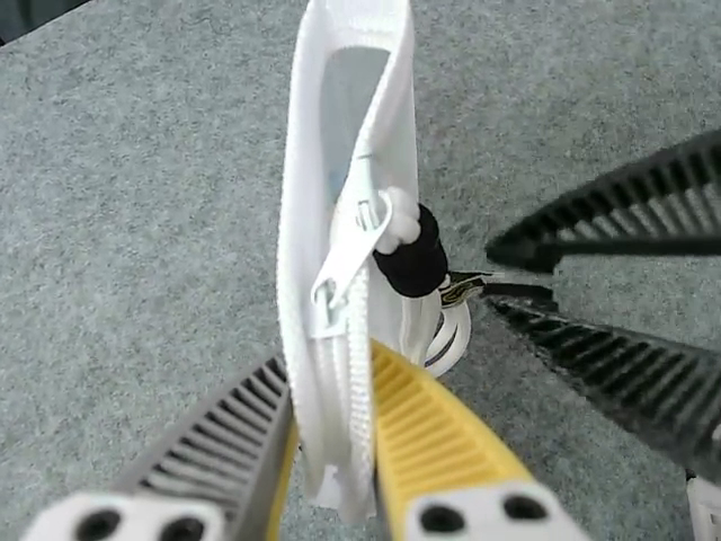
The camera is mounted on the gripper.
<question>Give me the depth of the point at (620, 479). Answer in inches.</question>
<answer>11.1 in</answer>
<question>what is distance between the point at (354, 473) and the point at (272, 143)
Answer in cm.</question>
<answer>29.6 cm</answer>
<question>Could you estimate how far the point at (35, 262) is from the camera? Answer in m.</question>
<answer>0.345 m</answer>
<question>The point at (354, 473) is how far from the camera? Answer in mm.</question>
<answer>97 mm</answer>
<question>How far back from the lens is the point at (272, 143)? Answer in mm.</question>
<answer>360 mm</answer>
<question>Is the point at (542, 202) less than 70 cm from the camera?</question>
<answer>yes</answer>
